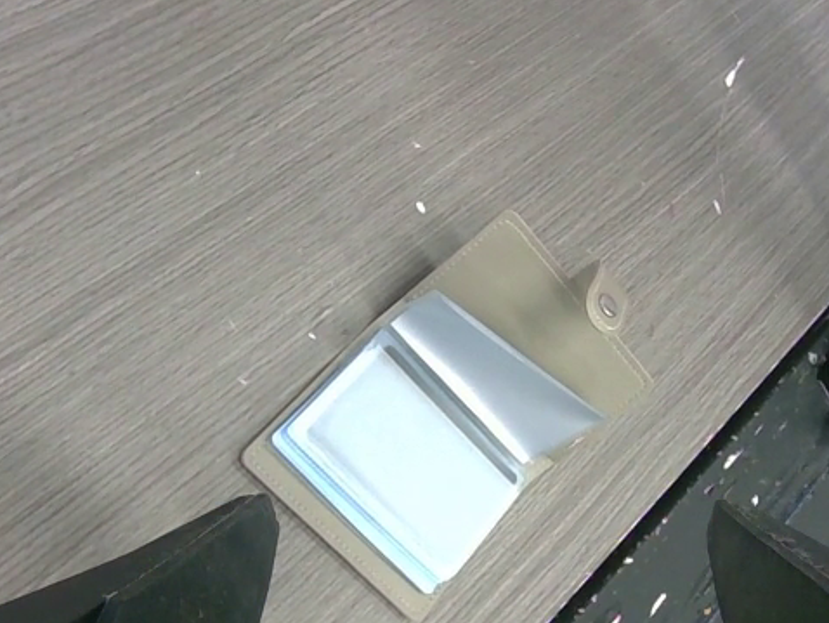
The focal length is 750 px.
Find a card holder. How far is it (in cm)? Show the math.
Position in the image: (489, 370)
Opposite edges: (326, 541), (593, 267)
Size in the image = sqrt((593 - 326)**2 + (541 - 267)**2) = 383 px
Actual size ~ 15.8 cm
Distance from the camera = focal length * actual size / size in the image = 750 * 15.8 / 383 = 30.9 cm
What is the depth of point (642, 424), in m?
0.395
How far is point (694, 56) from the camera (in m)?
0.436
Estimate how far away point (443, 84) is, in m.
0.356
